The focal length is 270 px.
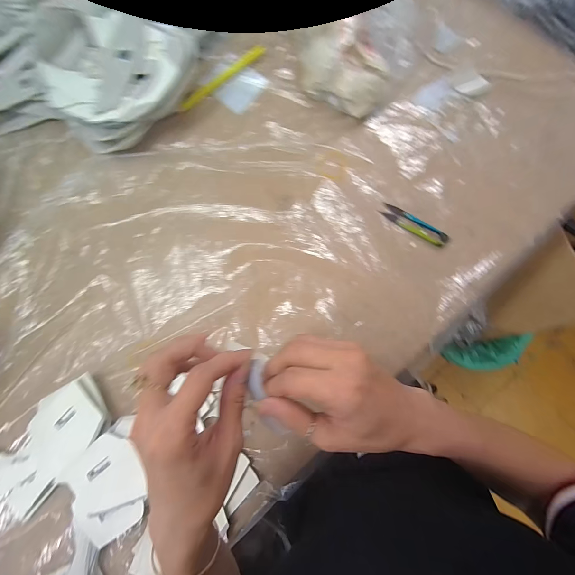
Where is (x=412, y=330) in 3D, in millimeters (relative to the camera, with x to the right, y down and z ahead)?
(162, 56, 347)

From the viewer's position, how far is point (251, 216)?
394mm

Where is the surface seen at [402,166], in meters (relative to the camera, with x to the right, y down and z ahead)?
(0.161, -0.170, 0.376)

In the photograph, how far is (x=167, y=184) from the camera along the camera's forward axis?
1.233ft

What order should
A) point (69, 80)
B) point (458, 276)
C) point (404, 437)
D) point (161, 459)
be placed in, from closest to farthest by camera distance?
point (161, 459), point (404, 437), point (458, 276), point (69, 80)

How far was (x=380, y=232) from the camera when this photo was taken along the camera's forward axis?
1.209 feet

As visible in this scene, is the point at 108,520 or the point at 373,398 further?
the point at 108,520

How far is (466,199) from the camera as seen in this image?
36.7 centimetres

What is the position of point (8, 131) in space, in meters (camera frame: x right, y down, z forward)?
(-0.453, -0.253, 0.434)

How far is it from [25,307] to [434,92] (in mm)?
665

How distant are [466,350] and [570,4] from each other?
26.30 inches

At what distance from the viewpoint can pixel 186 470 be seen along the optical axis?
15.8cm

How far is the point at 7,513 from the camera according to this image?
37.6 cm

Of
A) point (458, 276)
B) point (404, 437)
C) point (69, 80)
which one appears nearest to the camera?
point (404, 437)

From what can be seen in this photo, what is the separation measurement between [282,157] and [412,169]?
185 mm

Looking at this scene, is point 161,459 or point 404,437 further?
point 404,437

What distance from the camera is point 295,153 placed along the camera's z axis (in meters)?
0.390

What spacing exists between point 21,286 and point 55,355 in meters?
0.115

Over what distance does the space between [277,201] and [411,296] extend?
0.743 ft

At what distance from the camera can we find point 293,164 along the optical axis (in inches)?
15.30

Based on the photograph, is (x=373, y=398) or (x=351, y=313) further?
(x=351, y=313)

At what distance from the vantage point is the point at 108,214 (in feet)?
1.290

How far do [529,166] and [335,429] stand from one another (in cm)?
43.4
